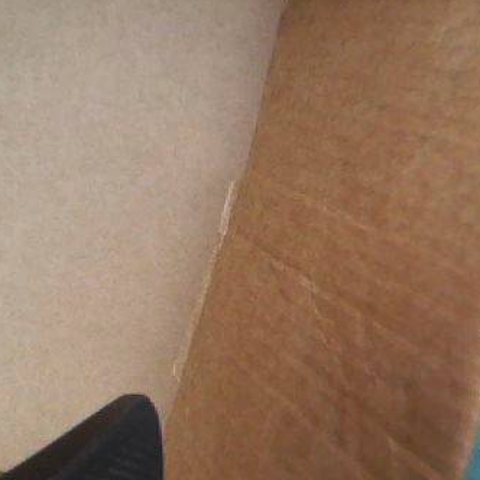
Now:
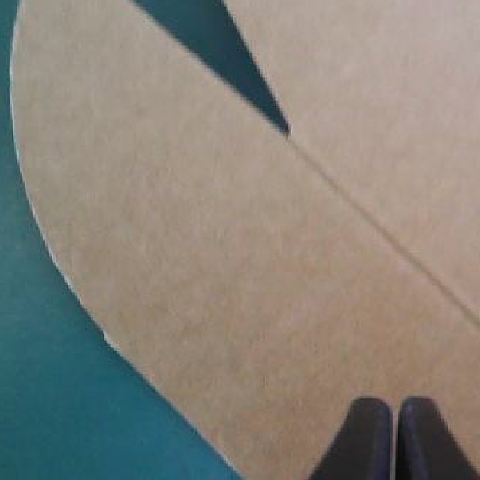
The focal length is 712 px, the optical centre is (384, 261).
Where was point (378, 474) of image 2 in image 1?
on the gripper
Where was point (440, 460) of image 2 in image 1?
on the gripper
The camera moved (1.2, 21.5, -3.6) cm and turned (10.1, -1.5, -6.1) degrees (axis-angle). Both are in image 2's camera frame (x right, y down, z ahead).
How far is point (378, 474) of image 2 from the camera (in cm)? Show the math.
Match in image 1: it moves with the camera, so can't triangulate
Depth by eye ≈ 9.3 cm
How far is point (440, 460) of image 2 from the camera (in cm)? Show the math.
Match in image 1: it moves with the camera, so can't triangulate
Depth by eye ≈ 9.6 cm
